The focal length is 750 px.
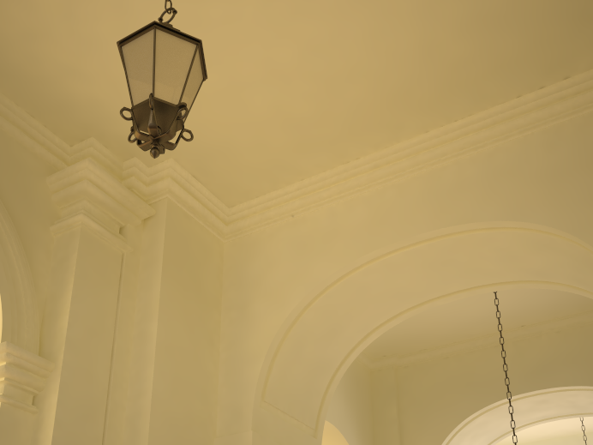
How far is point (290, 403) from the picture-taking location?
779 centimetres

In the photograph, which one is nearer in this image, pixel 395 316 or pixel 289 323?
pixel 289 323

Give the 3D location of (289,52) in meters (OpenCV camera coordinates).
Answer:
(-0.06, -1.40, 6.71)

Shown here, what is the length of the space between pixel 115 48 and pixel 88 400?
9.85 feet

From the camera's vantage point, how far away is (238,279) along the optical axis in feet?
26.8

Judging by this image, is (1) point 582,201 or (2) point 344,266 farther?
(2) point 344,266

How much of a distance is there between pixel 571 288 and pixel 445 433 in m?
4.08

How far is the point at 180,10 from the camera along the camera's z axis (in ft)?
20.8

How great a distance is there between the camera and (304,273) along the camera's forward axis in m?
7.72

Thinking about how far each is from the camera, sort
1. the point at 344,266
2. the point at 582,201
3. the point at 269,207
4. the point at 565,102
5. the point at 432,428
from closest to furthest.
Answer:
1. the point at 582,201
2. the point at 565,102
3. the point at 344,266
4. the point at 269,207
5. the point at 432,428

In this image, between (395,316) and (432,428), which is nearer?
(395,316)

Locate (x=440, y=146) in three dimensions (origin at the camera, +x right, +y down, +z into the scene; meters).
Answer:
(1.38, -0.71, 7.50)

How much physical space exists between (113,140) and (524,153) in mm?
3894

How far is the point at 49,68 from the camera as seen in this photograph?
682 centimetres

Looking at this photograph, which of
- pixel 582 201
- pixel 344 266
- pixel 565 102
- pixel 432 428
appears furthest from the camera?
pixel 432 428

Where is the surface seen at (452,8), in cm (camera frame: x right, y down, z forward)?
(123, -166, 637)

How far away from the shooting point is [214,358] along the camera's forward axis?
7.66m

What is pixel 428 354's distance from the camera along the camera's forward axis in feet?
37.8

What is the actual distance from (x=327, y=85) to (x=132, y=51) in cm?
319

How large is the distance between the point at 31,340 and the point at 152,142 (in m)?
3.31

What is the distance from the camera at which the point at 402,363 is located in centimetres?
1171

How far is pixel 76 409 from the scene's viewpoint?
6209mm

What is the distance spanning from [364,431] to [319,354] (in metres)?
3.45
